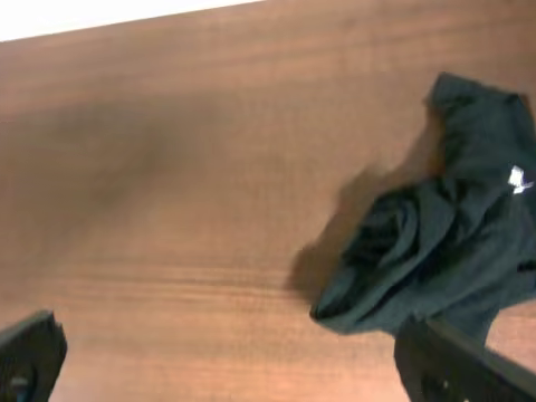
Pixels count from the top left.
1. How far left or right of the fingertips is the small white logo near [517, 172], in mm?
259 millimeters to the right
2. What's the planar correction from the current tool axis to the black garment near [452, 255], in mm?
194 millimeters to the right, 102 millimeters down
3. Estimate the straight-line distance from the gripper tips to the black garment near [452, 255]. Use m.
0.293 meters
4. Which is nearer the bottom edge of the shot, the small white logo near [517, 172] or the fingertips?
the fingertips
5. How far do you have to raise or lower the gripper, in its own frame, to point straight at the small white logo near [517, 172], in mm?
41 millimeters down
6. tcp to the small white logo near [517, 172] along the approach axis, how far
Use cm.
23.5 centimeters
